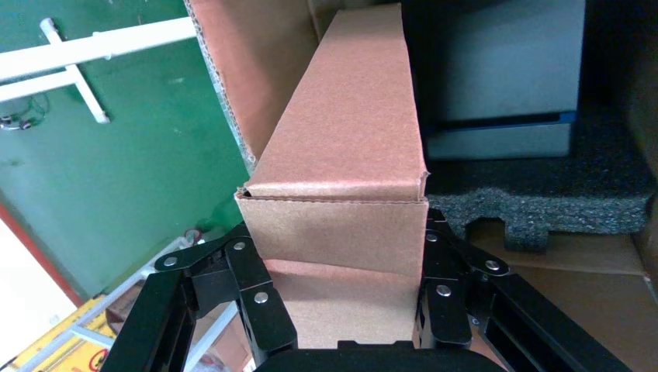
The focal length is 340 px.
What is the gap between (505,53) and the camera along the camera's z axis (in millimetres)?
400

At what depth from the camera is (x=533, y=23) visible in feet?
1.227

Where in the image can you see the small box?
[341, 139]

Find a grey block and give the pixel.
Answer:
(496, 70)

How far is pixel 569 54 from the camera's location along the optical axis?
1.242 ft

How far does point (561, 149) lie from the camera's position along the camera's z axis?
40.5 cm

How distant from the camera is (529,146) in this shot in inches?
16.56

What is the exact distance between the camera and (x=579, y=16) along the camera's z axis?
35.8 cm

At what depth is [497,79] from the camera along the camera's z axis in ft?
1.371

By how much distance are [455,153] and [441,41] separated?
146mm

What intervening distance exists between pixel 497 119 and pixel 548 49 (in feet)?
0.312

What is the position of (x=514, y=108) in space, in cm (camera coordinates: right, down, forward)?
(23.5, -10.5, 42.7)

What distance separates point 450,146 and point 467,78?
3.50 inches

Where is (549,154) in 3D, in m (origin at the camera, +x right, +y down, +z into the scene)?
(0.270, -0.044, 0.412)

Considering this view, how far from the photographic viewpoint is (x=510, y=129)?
0.424m
